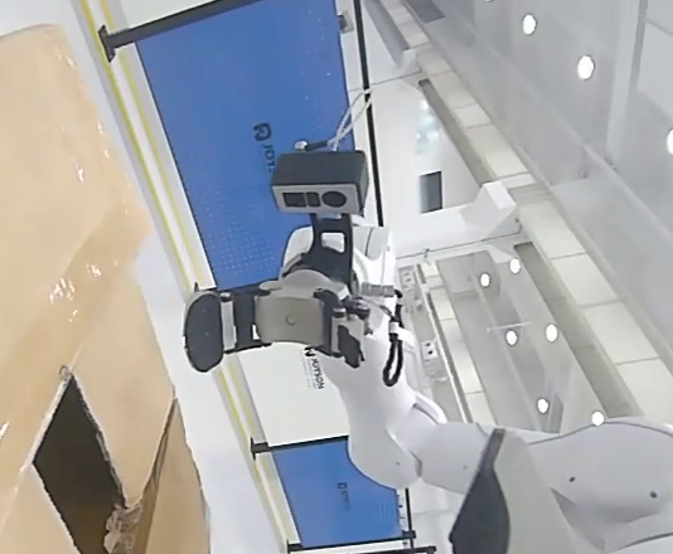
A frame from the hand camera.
the spot at pixel (558, 33) depth value ... 657 centimetres
estimated 3D distance, the spot at pixel (324, 535) to the spot at pixel (482, 354) ... 267 centimetres
camera proximity the spot at pixel (241, 544) vs the spot at pixel (482, 354) ... the spot at pixel (241, 544)
sensor-to-spot at pixel (517, 520) distance ... 10 centimetres
camera-nearest of the spot at pixel (451, 3) and the spot at pixel (630, 217) ... the spot at pixel (630, 217)
the spot at pixel (241, 544) to the spot at pixel (517, 520) straight line ... 384 centimetres
3D dist the spot at pixel (630, 217) to the spot at pixel (451, 3) ... 327 centimetres
